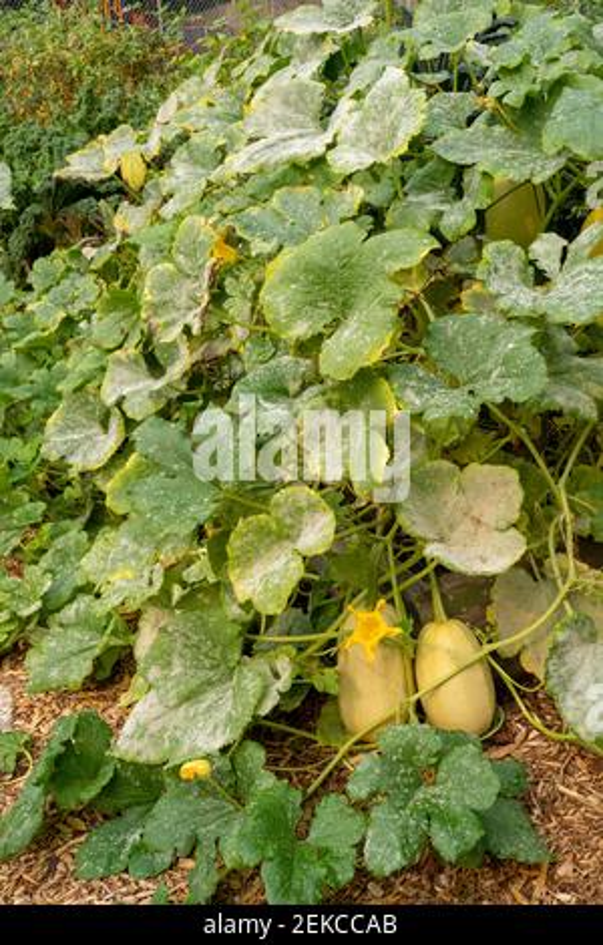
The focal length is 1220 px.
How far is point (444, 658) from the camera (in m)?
1.807
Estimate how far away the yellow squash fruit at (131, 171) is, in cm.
281.2
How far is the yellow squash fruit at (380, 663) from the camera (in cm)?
182.2
